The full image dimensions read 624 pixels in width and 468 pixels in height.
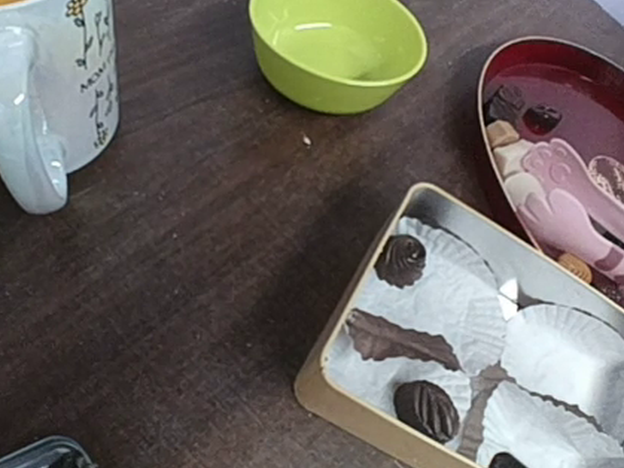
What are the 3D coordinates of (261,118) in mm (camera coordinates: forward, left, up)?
(302, 31, 71)

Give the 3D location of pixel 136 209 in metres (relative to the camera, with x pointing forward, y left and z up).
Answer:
(0.253, 0.092, 0.013)

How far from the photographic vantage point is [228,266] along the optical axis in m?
0.251

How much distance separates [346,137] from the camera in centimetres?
31.2

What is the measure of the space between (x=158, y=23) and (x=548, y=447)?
0.368 meters

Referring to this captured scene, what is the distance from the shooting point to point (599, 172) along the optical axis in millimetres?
360

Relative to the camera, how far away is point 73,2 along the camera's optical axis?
0.530 feet

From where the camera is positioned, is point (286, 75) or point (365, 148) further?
point (365, 148)

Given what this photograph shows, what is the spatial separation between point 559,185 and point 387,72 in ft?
0.442

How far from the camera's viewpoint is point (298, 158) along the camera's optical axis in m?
0.294

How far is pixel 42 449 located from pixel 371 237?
0.201 m

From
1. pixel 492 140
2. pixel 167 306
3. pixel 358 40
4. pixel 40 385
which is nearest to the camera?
pixel 40 385

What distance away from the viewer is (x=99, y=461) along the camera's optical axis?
190 millimetres

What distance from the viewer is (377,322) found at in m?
0.232

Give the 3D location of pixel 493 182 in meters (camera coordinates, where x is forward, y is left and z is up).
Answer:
(0.299, -0.114, 0.032)

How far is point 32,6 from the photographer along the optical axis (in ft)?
0.491

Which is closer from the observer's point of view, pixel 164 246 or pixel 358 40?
pixel 164 246

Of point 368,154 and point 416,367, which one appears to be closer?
point 416,367

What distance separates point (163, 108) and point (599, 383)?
313mm

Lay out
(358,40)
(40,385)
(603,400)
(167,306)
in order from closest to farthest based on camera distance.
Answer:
1. (40,385)
2. (167,306)
3. (603,400)
4. (358,40)

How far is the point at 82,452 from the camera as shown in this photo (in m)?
0.188

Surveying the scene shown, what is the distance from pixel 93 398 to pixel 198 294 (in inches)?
2.84

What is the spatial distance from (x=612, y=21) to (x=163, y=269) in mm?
621
